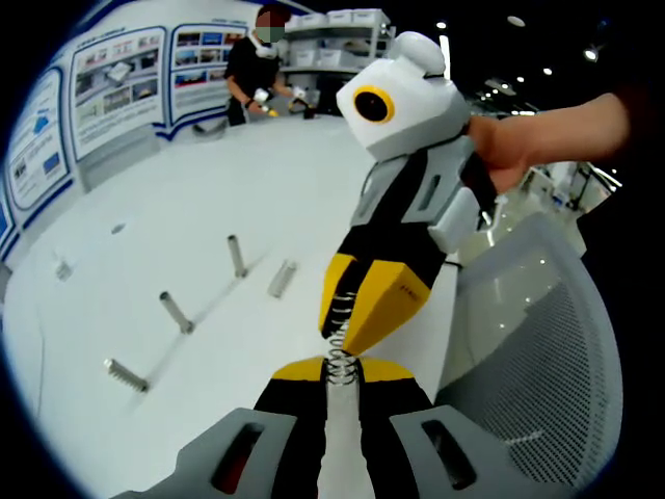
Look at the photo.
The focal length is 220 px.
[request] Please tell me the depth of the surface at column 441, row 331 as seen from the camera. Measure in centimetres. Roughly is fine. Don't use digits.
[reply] Twenty-two centimetres.
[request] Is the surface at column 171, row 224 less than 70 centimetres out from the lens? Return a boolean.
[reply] True
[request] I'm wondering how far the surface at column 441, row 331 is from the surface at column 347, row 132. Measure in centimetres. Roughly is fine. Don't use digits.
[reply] One hundred one centimetres.
